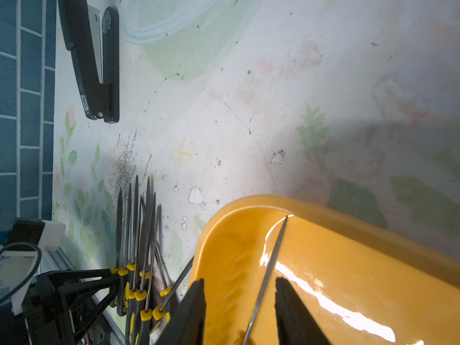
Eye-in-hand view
- Would the black stapler located at (92, 58) remain out ahead of the end effector after it moves 10 centimetres forward? Write 1 for yes and 0 for no.
- 1
- Left or right of the gripper: the black stapler located at (92, 58)?
- left
- Where is the black stapler located at (92, 58) vertically relative to where my hand is pointing, in the wrist camera image?
- 9.7 centimetres up
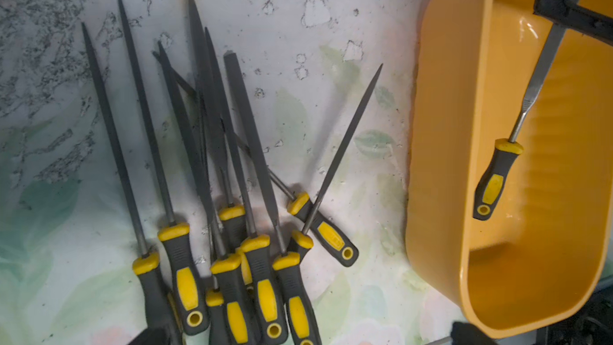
- Would the file located at (537, 83) remain out ahead of the end effector after it moves 9 centimetres forward? Write 1 for yes and 0 for no.
- 1
- Left or right of the gripper: the file located at (537, 83)?
- right
- Where is the file located at (537, 83) vertically relative to where my hand is pointing, in the wrist camera image?
- 3.8 centimetres up
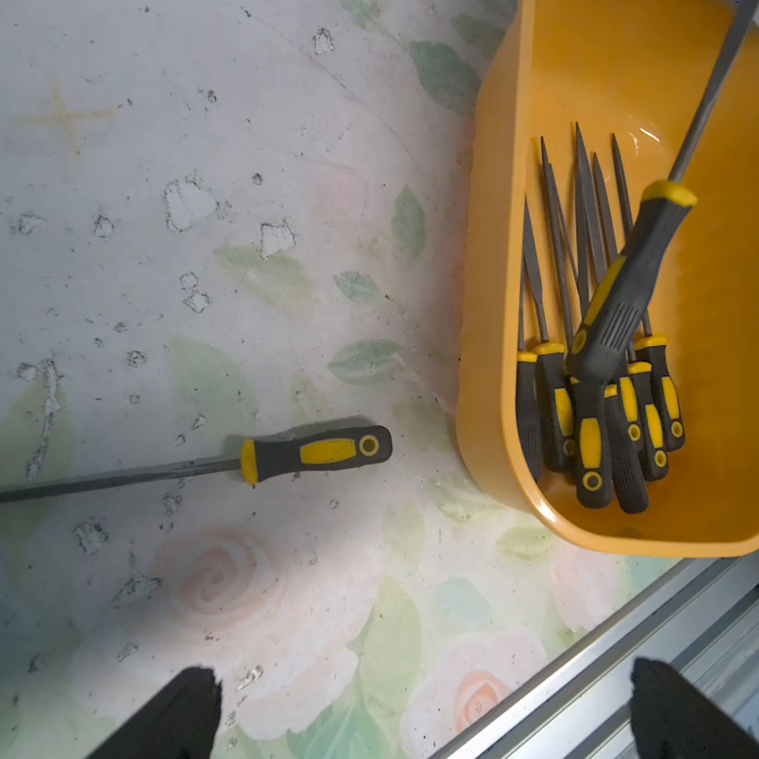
- Would the loose file located at (280, 457) remain out ahead of the end effector after it moves 20 centimetres forward? Write 1 for yes and 0 for no.
- 0
- Left or right of the gripper: the held file located at (630, 288)?
- right
- Where is the held file located at (630, 288) vertically relative to where my hand is pointing, in the wrist camera image?
- 4.4 centimetres up
